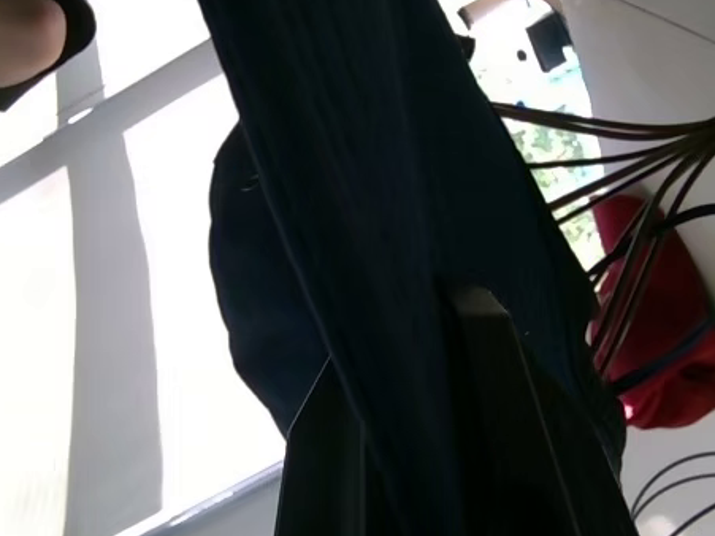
Please tell me the depth of the surface at (378, 444) as seen from the camera. I need it in mm. No need to be exact. -> 63
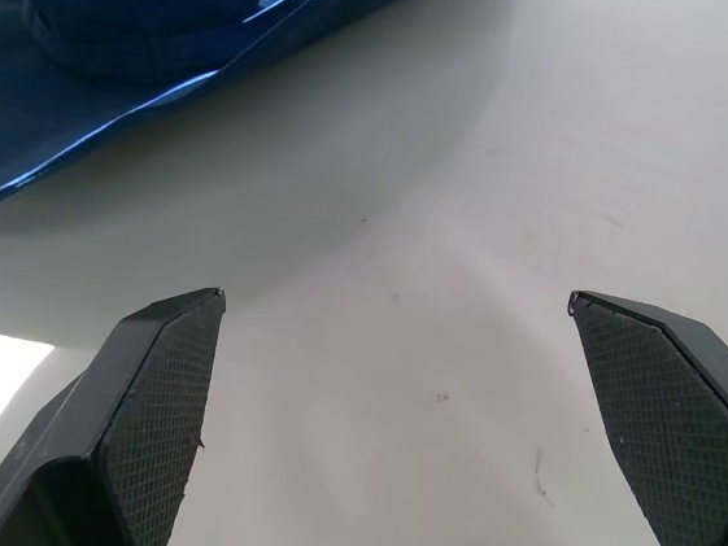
Please tell me the depth of the surface at (397, 310) as seen from the camera. I need it in mm. No need to be exact. -> 173
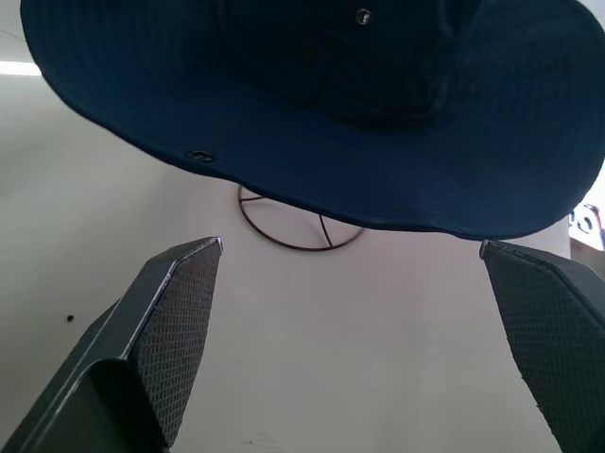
Please tell me the depth of the surface at (562, 437) as seen from the camera. I need it in mm. No need to be exact. -> 69
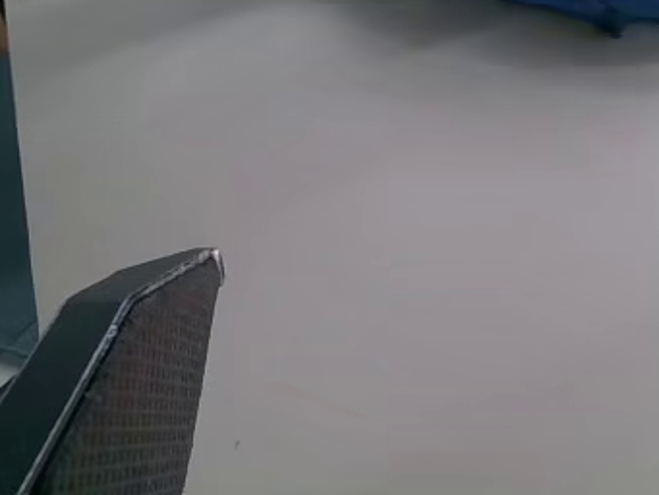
Please tell me the depth of the surface at (182, 45) as seen from the camera. I need it in mm. No need to be exact. -> 447
